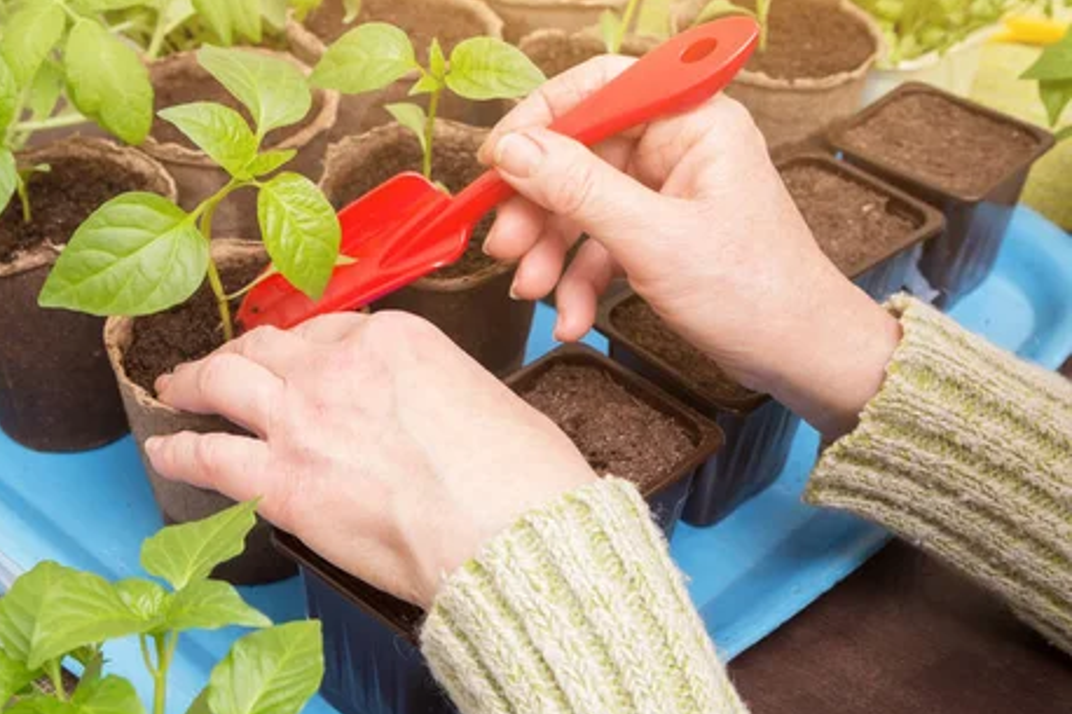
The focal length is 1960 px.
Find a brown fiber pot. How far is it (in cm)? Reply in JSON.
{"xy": [181, 422], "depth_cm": 55.3}
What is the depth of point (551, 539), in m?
0.47
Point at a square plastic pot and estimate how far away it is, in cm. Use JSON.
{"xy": [731, 415], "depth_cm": 59.1}
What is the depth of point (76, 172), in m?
0.65
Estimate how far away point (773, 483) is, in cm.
64.4
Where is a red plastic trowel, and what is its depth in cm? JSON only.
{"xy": [445, 223], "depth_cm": 56.0}
